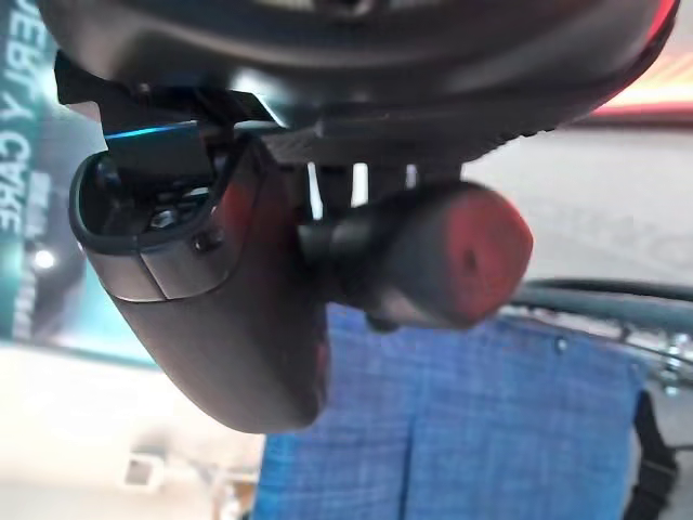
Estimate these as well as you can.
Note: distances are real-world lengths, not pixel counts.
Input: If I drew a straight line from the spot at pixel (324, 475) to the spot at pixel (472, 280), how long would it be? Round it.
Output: 17 centimetres or so.
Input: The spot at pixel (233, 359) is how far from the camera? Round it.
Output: 7 centimetres from the camera.
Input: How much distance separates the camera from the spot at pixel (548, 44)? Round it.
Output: The depth is 5 centimetres.
